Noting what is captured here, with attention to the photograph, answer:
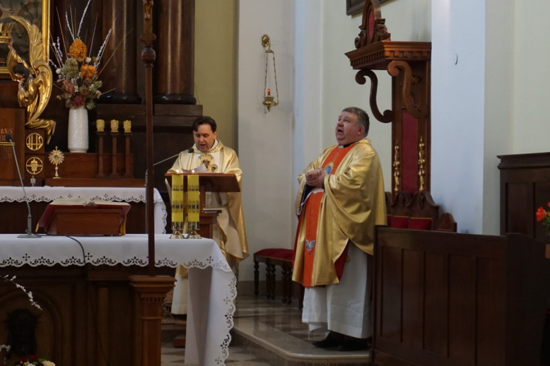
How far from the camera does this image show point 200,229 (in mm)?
7180

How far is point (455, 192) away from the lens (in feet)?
22.9

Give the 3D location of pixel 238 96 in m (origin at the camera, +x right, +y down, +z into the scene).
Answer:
(-0.43, -1.03, 11.68)

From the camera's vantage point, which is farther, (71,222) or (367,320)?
(367,320)

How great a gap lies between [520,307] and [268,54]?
7269mm

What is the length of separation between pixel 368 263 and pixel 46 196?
292 cm

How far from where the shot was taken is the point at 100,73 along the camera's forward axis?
11.1m

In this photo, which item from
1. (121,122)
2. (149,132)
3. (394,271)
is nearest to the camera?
(149,132)

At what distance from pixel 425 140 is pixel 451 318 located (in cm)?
216

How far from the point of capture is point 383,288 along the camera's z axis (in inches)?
264

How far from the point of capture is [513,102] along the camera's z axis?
260 inches

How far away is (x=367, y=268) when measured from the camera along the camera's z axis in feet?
23.3

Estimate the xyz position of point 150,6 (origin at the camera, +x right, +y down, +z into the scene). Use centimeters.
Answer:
(-68, -96, 539)

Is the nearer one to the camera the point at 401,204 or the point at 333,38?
the point at 401,204

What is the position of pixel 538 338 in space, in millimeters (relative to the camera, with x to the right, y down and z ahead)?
(1311, 776, 4846)

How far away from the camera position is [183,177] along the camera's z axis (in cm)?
613

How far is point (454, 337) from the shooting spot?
5.53 meters

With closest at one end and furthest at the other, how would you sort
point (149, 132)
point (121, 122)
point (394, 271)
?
point (149, 132) → point (394, 271) → point (121, 122)

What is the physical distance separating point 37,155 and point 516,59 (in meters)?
5.24

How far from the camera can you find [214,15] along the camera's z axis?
473 inches

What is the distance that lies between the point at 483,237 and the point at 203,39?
24.2 ft

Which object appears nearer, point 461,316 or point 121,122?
point 461,316

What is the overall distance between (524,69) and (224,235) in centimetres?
342
